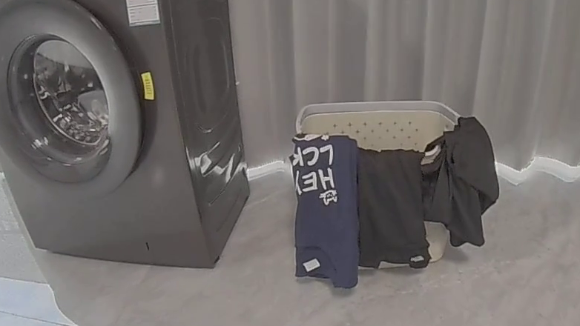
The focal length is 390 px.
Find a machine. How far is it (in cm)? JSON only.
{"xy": [95, 23], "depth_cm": 62.7}
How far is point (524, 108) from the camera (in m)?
1.291
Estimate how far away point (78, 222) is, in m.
0.892
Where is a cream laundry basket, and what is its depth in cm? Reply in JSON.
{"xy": [381, 125], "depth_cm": 102.8}
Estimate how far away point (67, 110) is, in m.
0.846
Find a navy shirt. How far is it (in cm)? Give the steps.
Pixel: (323, 161)
Opposite edges: (296, 212), (357, 211)
Apparent span = √((357 − 296)² + (212 − 211)²) = 61 px
Real span ≈ 12.9 cm
Distance from the camera = focal length × real span ÷ apparent span = 390 × 12.9 ÷ 61 = 82.5 cm
